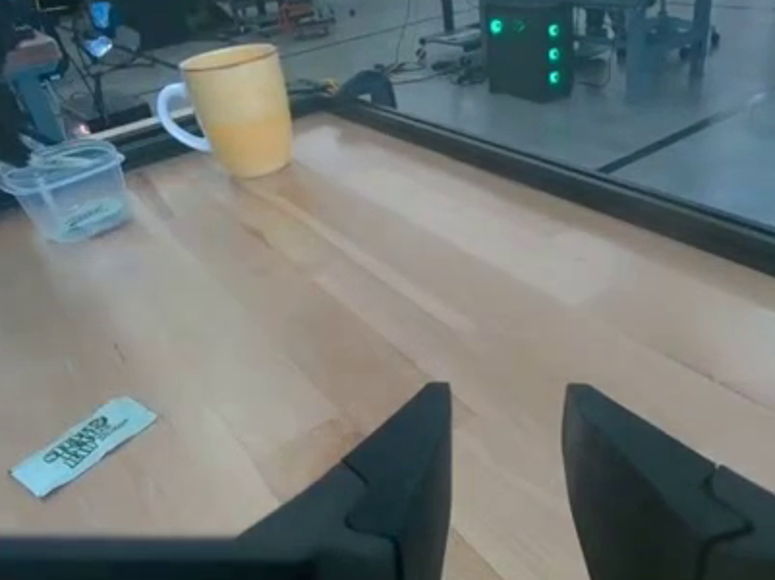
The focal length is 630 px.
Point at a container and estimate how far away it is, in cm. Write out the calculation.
Position in the image: (68, 186)
Opposite edges: (54, 145), (79, 239)
Span in pixels = √((79 - 54)² + (239 - 145)²) = 97 px
Actual span ≈ 8.1 cm
Distance from the camera = focal length × actual span / span in pixels = 630 × 8.1 / 97 = 52.6 cm
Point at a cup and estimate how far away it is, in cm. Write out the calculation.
Position in the image: (230, 86)
Opposite edges: (212, 50), (234, 176)
Span in pixels = √((234 - 212)² + (176 - 50)²) = 128 px
Actual span ≈ 11.2 cm
Distance from the camera = focal length × actual span / span in pixels = 630 × 11.2 / 128 = 55.1 cm
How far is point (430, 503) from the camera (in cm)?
7.4
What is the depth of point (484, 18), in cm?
344.5
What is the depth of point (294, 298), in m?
0.405
